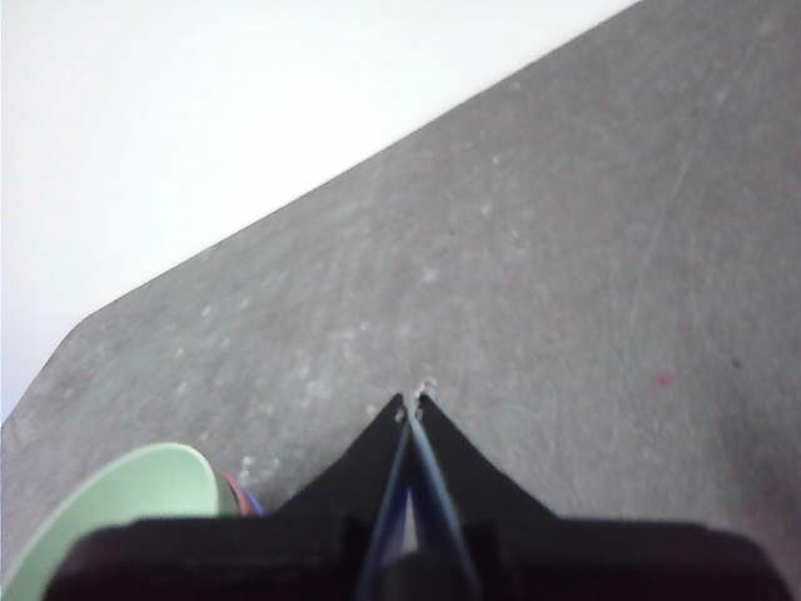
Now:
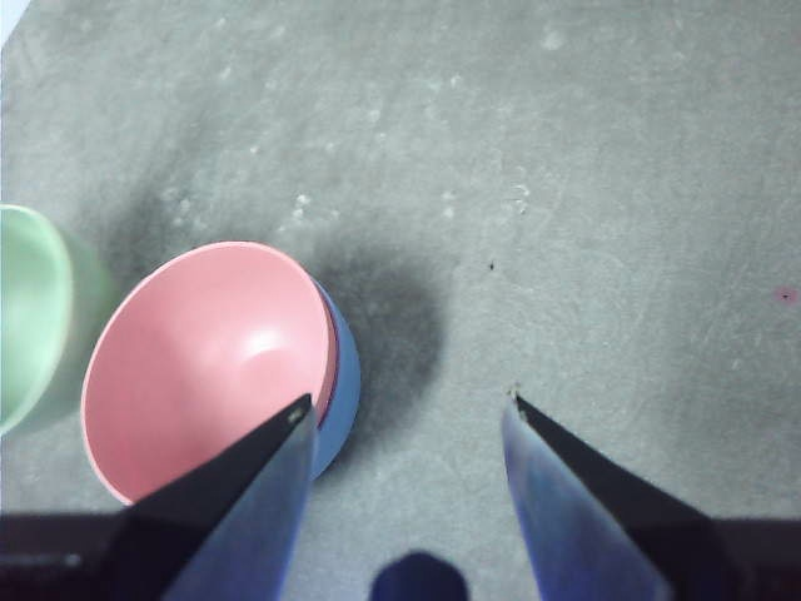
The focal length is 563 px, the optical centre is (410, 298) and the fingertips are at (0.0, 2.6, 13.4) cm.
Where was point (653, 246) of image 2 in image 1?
[544, 384]
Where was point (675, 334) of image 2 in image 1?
[585, 448]
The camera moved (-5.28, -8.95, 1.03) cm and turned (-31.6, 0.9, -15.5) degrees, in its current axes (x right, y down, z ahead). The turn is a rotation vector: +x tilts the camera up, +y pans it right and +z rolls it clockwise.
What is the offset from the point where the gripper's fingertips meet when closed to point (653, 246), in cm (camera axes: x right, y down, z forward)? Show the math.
In image 1: (544, 384)
Lens distortion: small
Corrected for the turn = (544, 384) rotated by (31.6, -0.9, 15.5) degrees = (556, 100)
Parallax in y = 100 − 246 = -146 px
Pixels from centre = 100 − 298 = -198 px
Depth = (focal length × move down − pixels from centre × move ahead) / parallax = (563 × (-8.95) − (-198) × 1.03) / (-146) = (-5038.85 − (-203.94)) / (-146) = -4834.91 / (-146) = 33.1 cm
Right of the camera = (x − centre x) × depth / focal length = (653 − 410) × 33.1 / 563 = 14.3 cm
Down from the camera = (y − centre y) × depth / focal length = (246 − 298) × 33.1 / 563 = -3.1 cm
From the fingertips = (right, down, depth) − fingertips = (14.3, -3.1, 33.1) − (0.0, 2.6, 13.4) = (14.3, -5.7, 19.7) cm
Between the fingers? no
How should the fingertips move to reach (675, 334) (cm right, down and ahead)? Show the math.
In image 1: (585, 448)
Lens distortion: small
Corrected for the turn = (585, 448) rotated by (31.6, -0.9, 15.5) degrees = (570, 174)
Parallax in y = 174 − 334 = -160 px
Pixels from centre = 174 − 298 = -124 px
Depth = (focal length × move down − pixels from centre × move ahead) / parallax = (563 × (-8.95) − (-124) × 1.03) / (-160) = (-5038.85 − (-127.72)) / (-160) = -4911.13 / (-160) = 30.7 cm
Right of the camera ≈ 14.3 cm
Down from the camera ≈ 2.0 cm
From the fingertips = (right, down, depth) − fingertips = (14.3, 2.0, 30.7) − (0.0, 2.6, 13.4) = (14.3, -0.6, 17.3) cm
Between the fingers? no
